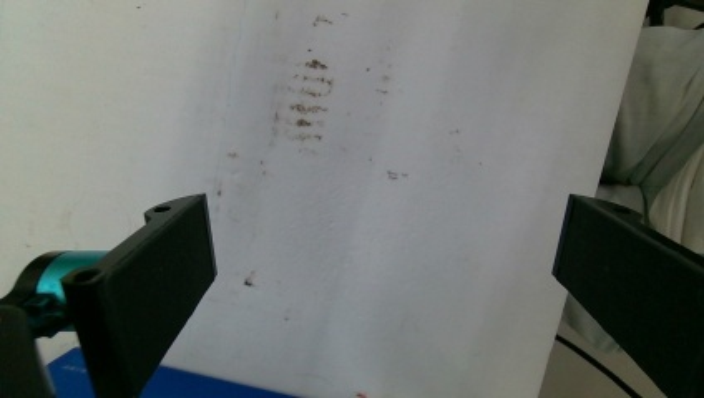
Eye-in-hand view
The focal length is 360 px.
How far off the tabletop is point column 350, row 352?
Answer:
Approximately 0.0cm.
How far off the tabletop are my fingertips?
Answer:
Approximately 17.0cm.
